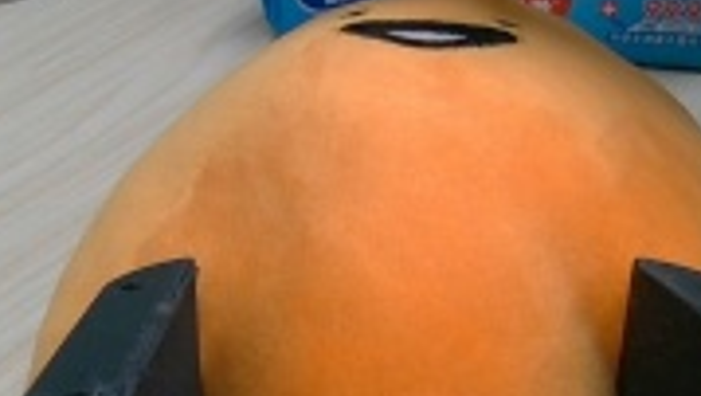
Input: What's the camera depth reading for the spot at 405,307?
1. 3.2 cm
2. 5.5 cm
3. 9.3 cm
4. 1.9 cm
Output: 3
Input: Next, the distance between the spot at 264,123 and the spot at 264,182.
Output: 1.0 cm
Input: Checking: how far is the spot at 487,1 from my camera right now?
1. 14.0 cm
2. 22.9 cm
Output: 1
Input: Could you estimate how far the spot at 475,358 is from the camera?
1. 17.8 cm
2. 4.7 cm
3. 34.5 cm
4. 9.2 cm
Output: 4
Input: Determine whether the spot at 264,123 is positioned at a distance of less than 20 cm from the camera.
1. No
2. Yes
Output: 2
